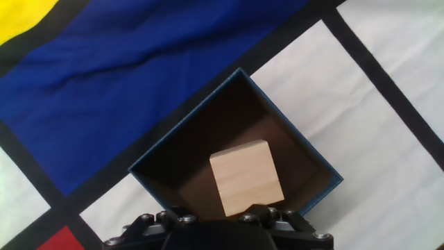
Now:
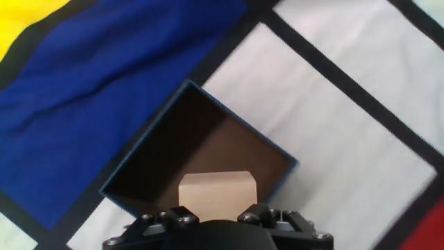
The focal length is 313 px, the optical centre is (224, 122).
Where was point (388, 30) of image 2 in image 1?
out of view
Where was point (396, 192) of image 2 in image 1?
out of view
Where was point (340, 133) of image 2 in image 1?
[432, 224]
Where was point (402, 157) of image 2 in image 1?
out of view
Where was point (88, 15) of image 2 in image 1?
out of view
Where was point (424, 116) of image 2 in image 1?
out of view
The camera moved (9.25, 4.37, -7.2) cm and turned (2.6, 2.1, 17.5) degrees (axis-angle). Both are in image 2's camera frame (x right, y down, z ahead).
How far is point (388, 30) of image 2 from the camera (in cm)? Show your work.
Same point in image 1: out of view, so can't triangulate
Depth ≈ 45.2 cm
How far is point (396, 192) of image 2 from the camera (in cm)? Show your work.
Same point in image 1: out of view, so can't triangulate
Depth ≈ 44.1 cm
